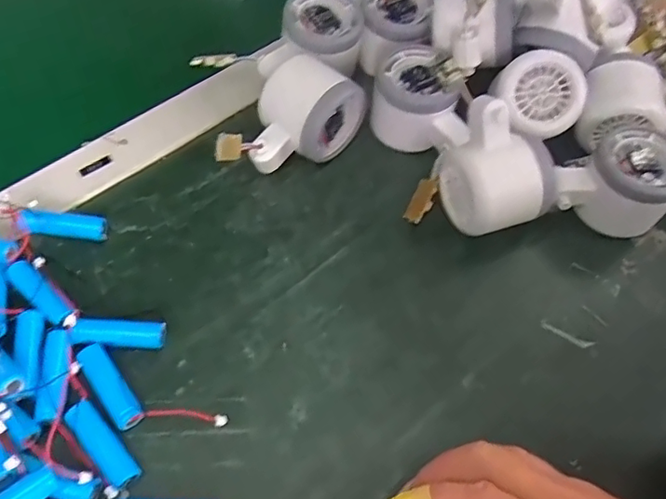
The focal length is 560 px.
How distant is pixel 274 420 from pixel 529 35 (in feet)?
1.00

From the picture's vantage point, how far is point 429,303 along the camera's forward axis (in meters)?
0.36

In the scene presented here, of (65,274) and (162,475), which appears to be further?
(65,274)

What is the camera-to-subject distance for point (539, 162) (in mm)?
346

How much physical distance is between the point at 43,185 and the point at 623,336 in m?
0.39

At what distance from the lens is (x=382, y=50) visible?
16.64 inches

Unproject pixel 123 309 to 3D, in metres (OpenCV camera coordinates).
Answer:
(-0.126, 0.036, 0.340)

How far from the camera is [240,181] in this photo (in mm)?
397

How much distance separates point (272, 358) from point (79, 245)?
147mm

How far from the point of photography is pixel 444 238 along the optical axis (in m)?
0.37

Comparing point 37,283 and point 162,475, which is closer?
point 162,475

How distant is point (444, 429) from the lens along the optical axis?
312 mm

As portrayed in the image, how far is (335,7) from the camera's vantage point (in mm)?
418

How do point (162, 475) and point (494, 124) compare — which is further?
point (494, 124)

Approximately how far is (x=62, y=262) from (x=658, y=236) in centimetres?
39.4

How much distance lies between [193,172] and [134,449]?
18.7 cm

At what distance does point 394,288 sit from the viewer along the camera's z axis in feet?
1.18

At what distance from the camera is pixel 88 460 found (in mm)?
289

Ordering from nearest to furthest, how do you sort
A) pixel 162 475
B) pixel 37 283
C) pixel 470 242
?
pixel 162 475
pixel 37 283
pixel 470 242

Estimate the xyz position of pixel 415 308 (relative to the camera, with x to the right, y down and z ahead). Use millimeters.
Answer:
(52, 37, 354)

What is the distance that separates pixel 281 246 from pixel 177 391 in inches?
4.41

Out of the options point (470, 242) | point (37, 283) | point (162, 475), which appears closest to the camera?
point (162, 475)

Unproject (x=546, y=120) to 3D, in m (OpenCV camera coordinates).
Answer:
(0.144, -0.087, 0.380)
